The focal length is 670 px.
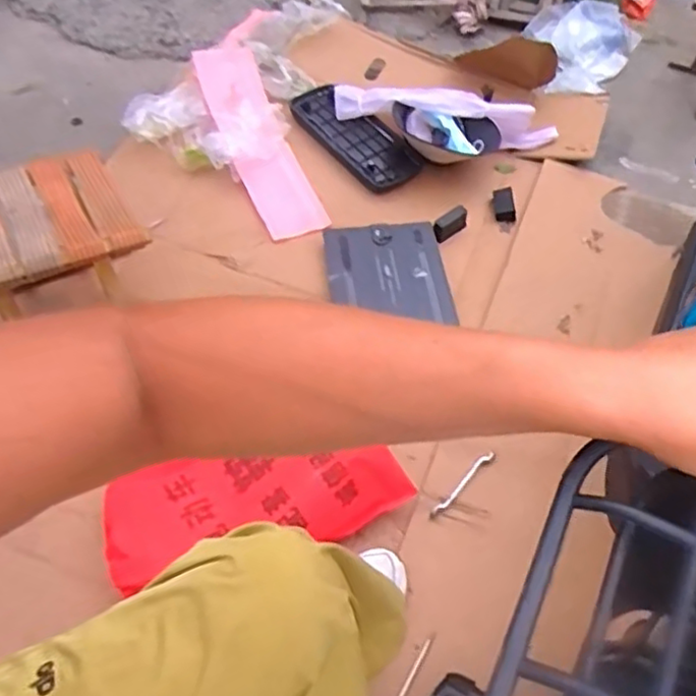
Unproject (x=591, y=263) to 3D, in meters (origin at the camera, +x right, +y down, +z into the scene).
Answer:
(0.493, -0.172, 1.307)

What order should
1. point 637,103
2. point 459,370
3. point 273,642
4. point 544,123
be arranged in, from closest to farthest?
point 459,370, point 273,642, point 544,123, point 637,103

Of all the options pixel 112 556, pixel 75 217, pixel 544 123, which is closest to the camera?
pixel 112 556

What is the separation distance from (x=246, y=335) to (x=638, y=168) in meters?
1.43

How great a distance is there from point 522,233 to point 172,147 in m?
0.75

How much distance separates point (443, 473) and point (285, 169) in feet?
2.44

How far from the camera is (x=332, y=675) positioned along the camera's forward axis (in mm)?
482

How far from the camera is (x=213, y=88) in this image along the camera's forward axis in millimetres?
1433

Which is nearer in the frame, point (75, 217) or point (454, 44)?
point (75, 217)

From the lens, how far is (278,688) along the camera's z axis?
455 millimetres

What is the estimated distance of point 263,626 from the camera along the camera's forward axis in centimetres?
44.9

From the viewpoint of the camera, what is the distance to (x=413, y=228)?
130.1cm

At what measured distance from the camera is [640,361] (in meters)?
0.27

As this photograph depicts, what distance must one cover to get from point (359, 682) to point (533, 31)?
1.75 m

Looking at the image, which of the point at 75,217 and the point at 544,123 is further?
the point at 544,123

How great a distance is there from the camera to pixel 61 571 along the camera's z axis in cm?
97.9

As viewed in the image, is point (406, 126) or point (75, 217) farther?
point (406, 126)

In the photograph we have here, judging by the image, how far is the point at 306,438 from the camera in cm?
32.8

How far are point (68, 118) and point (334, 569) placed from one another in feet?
4.86

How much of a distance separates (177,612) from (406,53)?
149.1cm

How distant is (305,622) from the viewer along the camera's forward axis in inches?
18.14

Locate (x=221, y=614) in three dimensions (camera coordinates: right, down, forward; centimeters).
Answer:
(-7.6, 16.2, 44.5)

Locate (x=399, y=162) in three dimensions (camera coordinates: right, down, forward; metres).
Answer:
(0.110, -0.396, 1.401)
